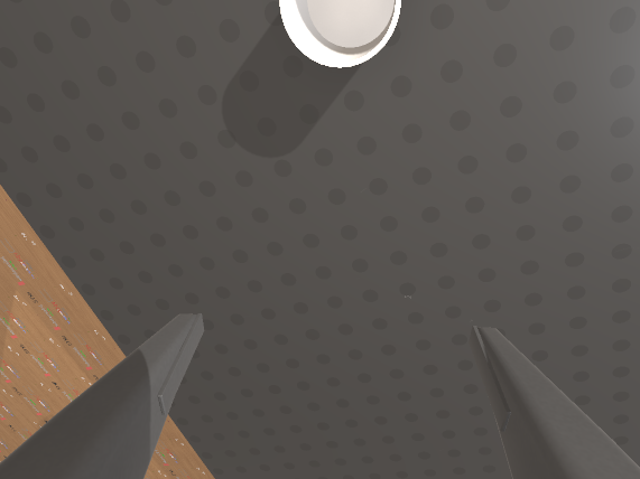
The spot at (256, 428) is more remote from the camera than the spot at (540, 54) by 27 cm.
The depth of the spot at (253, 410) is 56 cm.
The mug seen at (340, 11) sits 31 cm from the camera.
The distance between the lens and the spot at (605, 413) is 47 cm.
